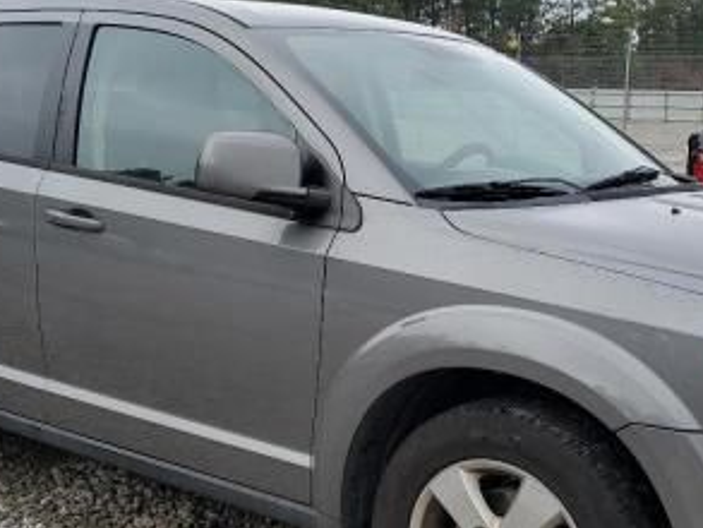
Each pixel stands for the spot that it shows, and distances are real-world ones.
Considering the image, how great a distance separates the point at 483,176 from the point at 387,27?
0.91 metres

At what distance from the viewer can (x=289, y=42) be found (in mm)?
3693

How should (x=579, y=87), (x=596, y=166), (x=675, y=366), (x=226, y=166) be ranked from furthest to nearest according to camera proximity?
(x=579, y=87) → (x=596, y=166) → (x=226, y=166) → (x=675, y=366)

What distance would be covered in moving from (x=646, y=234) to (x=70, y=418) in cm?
188

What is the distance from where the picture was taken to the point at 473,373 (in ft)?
10.1

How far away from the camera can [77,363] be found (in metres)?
3.90

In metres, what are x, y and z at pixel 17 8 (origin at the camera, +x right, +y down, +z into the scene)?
(-1.11, -0.85, 4.39)

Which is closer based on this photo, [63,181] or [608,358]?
[608,358]

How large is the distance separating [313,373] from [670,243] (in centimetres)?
96

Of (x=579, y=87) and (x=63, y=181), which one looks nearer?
(x=63, y=181)

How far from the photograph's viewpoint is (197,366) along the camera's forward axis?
11.7ft

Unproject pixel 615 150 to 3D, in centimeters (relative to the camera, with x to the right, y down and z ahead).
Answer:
(85, -37, 414)

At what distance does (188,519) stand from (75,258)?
1.02 meters

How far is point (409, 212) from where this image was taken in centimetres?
322

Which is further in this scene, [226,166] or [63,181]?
[63,181]

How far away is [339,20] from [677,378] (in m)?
1.85

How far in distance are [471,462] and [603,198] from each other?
96 cm

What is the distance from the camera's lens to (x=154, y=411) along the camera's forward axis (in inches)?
145

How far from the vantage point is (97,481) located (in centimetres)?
469

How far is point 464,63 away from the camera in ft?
13.7

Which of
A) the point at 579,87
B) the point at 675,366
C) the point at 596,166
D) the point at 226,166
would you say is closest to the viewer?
the point at 675,366

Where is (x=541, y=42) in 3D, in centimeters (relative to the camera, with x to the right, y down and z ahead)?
(536, -623, 3655)

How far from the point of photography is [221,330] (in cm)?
348
